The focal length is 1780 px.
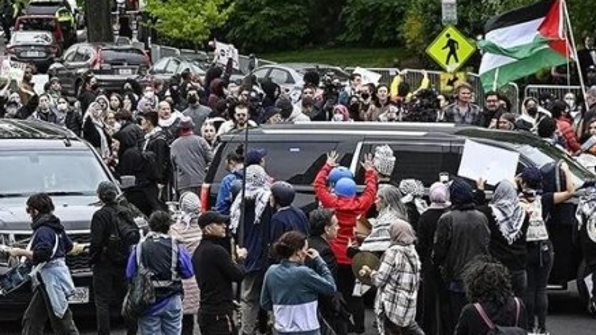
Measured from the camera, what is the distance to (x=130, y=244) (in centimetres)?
1546

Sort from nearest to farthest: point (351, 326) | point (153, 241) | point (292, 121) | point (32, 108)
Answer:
point (153, 241) < point (351, 326) < point (292, 121) < point (32, 108)

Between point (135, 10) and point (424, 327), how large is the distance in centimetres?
4966

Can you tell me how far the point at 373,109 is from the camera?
2490cm

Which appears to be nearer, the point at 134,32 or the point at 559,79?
the point at 559,79

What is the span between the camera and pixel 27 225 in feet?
55.4

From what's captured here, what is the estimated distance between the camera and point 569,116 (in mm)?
22672

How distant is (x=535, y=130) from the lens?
20.9 meters

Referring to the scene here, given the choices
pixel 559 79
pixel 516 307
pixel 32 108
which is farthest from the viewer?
pixel 559 79

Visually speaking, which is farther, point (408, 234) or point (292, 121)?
point (292, 121)

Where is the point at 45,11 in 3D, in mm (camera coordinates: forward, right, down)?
(60363, -8583, -5311)

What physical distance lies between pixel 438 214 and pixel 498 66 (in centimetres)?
824

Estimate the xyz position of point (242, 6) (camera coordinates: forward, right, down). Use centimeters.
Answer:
(5591, -176, -508)

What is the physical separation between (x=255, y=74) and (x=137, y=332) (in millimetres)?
20236

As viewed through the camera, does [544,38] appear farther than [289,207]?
Yes

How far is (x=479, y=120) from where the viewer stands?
73.8 ft

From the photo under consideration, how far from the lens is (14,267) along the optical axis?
15933 millimetres

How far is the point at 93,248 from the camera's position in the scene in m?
15.3

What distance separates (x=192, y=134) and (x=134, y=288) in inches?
303

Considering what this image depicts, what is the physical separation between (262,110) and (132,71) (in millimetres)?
18629

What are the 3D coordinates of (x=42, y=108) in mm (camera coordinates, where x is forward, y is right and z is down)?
(26810, -3850, -895)

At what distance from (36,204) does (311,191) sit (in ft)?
12.7

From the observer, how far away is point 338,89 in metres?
29.8
